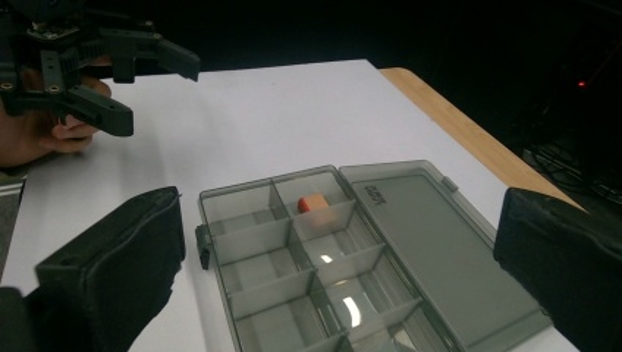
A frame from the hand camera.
Depth to the spot at (219,179), please.
1: 1628 millimeters
2: 743 millimeters
3: 339 millimeters
Answer: 3
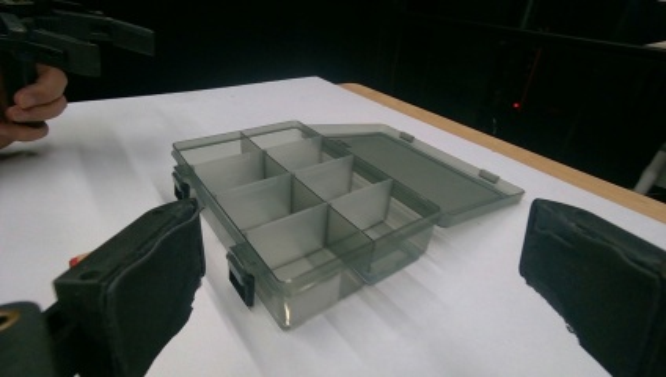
Depth to the spot at (635,154), please.
1: 645 millimeters
2: 1296 millimeters
3: 5230 millimeters
4: 2604 millimeters
Answer: 2
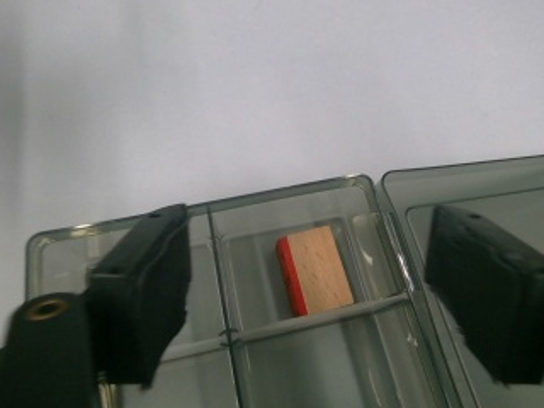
Depth to the spot at (373,294), please.
1: 326 millimeters
2: 163 millimeters
3: 654 millimeters
4: 81 millimeters
Answer: 2
